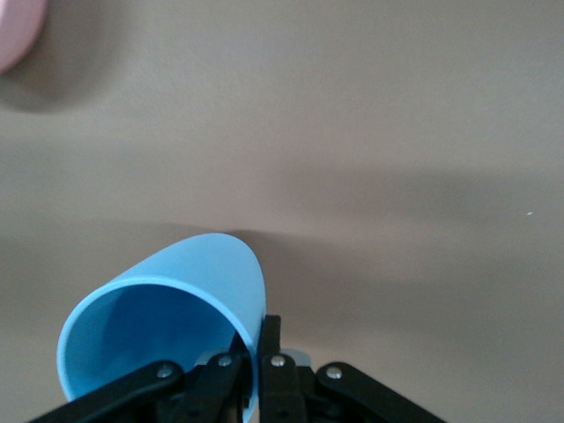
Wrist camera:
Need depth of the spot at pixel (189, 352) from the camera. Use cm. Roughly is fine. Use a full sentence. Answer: The estimated depth of the spot at pixel (189, 352) from the camera is 19 cm.
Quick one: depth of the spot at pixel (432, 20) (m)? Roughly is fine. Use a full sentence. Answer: In this image, the depth of the spot at pixel (432, 20) is roughly 0.20 m.
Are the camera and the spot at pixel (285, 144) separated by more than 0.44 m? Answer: Nope.
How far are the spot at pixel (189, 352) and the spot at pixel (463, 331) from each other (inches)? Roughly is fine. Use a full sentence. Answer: The straight-line distance between the spot at pixel (189, 352) and the spot at pixel (463, 331) is 8 in.
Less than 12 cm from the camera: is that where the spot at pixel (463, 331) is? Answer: Nope.
